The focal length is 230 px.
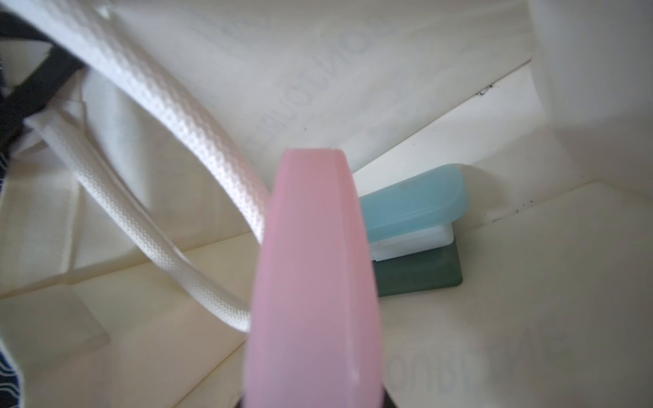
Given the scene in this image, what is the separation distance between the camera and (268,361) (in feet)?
0.18

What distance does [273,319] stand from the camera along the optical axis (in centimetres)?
5.8

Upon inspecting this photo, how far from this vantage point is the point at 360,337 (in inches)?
2.22

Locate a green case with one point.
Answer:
(420, 269)

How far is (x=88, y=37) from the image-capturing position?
6.0 cm

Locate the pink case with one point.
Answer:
(310, 283)

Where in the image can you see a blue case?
(414, 201)

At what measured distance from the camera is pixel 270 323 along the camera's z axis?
0.188 feet
